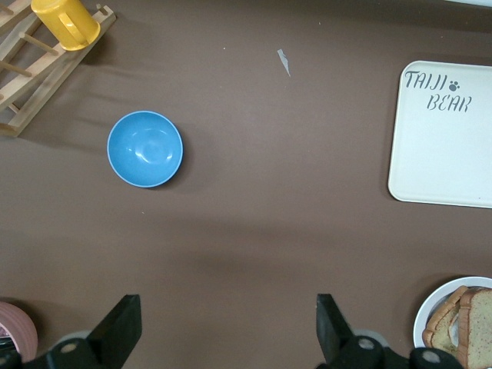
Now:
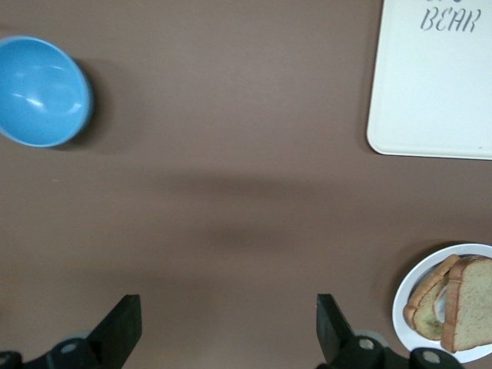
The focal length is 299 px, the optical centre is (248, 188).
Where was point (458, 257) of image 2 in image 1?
[467, 287]
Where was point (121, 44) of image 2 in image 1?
[205, 114]
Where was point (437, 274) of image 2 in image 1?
[450, 302]
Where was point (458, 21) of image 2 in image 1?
[455, 104]
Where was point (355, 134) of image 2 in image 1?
[379, 185]
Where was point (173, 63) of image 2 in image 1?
[242, 128]
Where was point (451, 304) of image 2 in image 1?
[463, 327]
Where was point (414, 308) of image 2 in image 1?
[432, 332]
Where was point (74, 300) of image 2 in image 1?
[146, 312]
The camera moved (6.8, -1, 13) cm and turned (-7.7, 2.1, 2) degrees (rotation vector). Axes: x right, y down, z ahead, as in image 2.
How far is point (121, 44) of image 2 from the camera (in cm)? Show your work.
Match in image 1: (205, 114)
Lens distortion: small
With the camera's turn undone = (205, 114) rotated by (7.7, -2.1, -2) degrees = (188, 71)
Shift in x = 188 - 121 = 67 px
Pixels from centre = 188 - 248 = -60 px
Depth = (focal length · move right - pixels from centre · move ahead) / shift = (299 · 6.8 - (-60) · 13) / 67 = (2033.2 - (-780)) / 67 = 2813.2 / 67 = 42.0 cm
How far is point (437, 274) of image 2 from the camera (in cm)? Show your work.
Match in image 1: (450, 302)
Lens distortion: small
With the camera's turn undone = (450, 302) rotated by (7.7, -2.1, -2) degrees = (430, 250)
Shift in y = 250 - 274 = -24 px
Pixels from centre = 250 - 188 = 62 px
Depth = (focal length · move down - pixels from centre · move ahead) / shift = (299 · (-1) - 62 · 13) / (-24) = (-299 - 806) / (-24) = -1105 / (-24) = 46.0 cm
